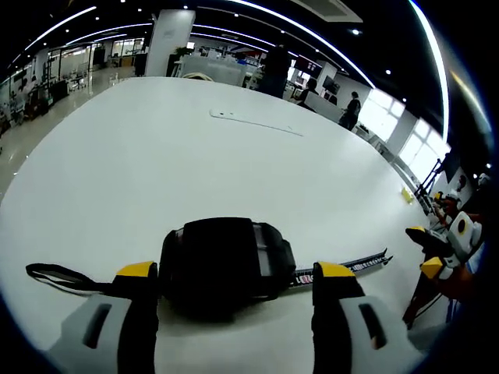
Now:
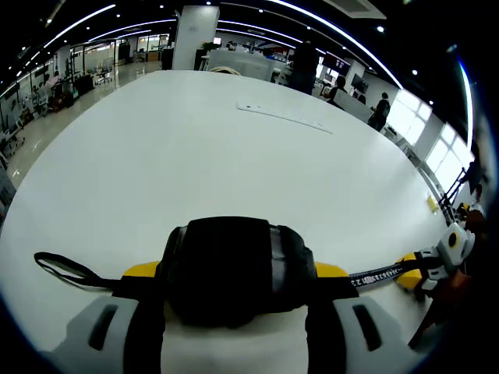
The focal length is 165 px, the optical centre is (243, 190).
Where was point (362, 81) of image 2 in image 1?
[334, 82]
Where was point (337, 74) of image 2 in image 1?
[308, 76]
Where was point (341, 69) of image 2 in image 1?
[312, 72]
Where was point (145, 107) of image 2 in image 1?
[122, 116]
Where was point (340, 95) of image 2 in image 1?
[311, 97]
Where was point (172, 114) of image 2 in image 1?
[149, 122]
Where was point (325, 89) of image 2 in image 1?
[296, 91]
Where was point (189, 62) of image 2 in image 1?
[161, 68]
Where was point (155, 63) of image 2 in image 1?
[128, 68]
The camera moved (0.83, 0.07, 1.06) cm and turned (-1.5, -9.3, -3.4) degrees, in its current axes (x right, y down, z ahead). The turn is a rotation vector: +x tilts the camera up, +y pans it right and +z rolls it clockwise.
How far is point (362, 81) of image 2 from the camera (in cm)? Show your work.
Match in image 1: (334, 82)
Lens distortion: too large to triangulate
Estimated depth ≈ 250.9 cm
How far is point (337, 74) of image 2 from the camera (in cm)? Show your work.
Match in image 1: (308, 76)
Lens distortion: too large to triangulate
Estimated depth ≈ 233.2 cm
